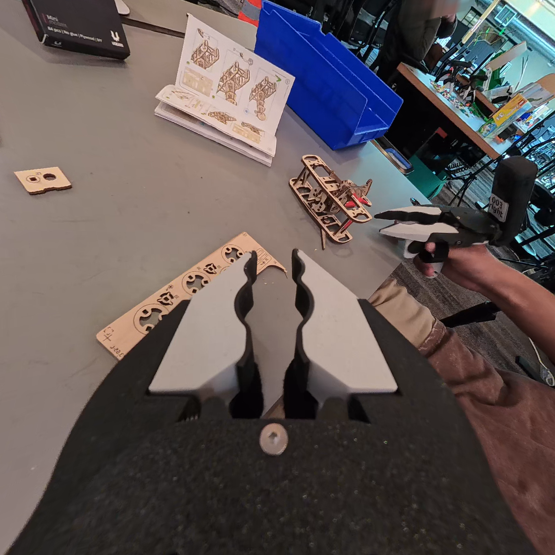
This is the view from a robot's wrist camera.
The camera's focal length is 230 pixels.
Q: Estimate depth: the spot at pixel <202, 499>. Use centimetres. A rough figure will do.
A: About 4 cm.
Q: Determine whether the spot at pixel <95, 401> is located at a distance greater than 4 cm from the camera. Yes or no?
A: Yes.
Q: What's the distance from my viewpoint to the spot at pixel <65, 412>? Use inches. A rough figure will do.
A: About 5 in.
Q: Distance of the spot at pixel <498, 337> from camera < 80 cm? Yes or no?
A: No.
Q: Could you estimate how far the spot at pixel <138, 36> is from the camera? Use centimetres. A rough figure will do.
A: About 38 cm.
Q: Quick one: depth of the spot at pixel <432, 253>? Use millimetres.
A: About 347 mm.
